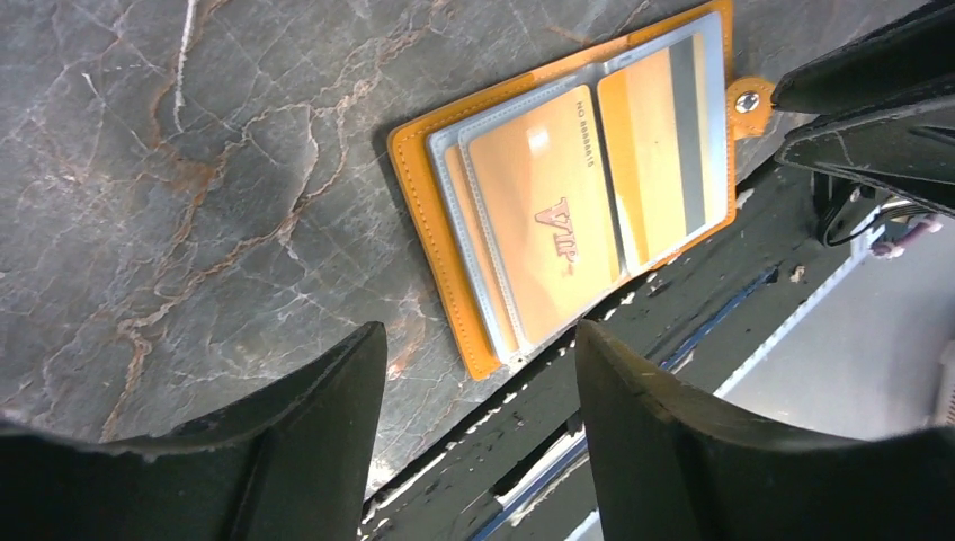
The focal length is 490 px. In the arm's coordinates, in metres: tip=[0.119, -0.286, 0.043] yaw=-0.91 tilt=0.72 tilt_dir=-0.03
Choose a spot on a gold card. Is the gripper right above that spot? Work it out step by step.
Gold card: at (535, 157)
Going straight down, the gripper lands at: (436, 298)
Gap right in the image ≈ 0.035 m
Gap up in the image ≈ 0.048 m
Image right, in the arm's axes = (cos(yaw), sin(yaw)) = (cos(-0.91), sin(-0.91)) = (0.614, -0.790)
Image up, in the arm's axes = (-sin(yaw), cos(yaw)) = (0.790, 0.614)
Move = gap right × image right + gap up × image up = 0.035 × (0.614, -0.790) + 0.048 × (0.790, 0.614) = (0.059, 0.002) m
Goal = tip + move = (0.119, -0.286) + (0.059, 0.002) = (0.178, -0.284) m
Length of the move = √(0.059² + 0.002²) = 0.059 m
Lined up (within 0.02 m)? 0.059 ≥ 0.02, so no
